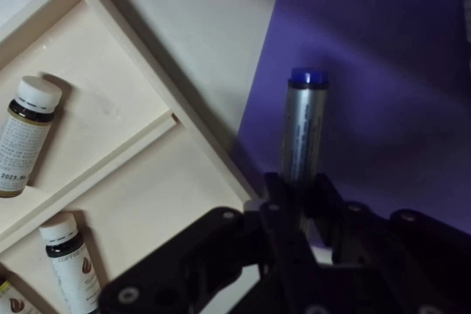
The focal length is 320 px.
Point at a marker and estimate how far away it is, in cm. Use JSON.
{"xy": [303, 126], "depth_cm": 15.2}
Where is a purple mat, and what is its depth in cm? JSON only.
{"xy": [377, 148], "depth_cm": 22.2}
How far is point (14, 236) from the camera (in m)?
0.225
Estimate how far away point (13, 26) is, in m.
0.170
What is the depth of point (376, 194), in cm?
23.5
